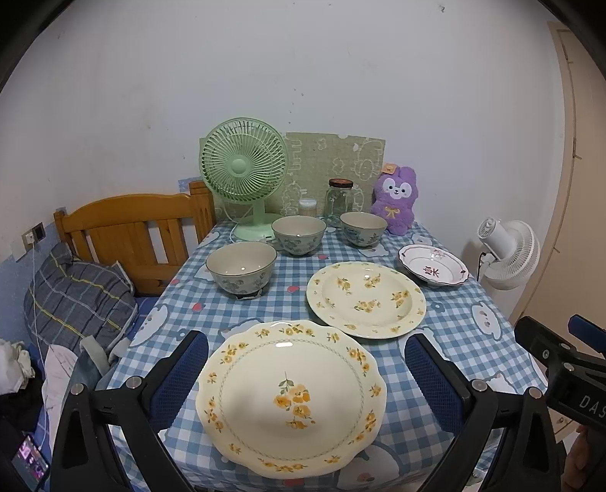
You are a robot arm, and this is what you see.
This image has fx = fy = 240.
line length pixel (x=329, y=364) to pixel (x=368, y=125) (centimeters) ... 67.9
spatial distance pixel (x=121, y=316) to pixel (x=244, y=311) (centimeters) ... 65.3
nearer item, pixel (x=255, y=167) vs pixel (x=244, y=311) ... pixel (x=244, y=311)
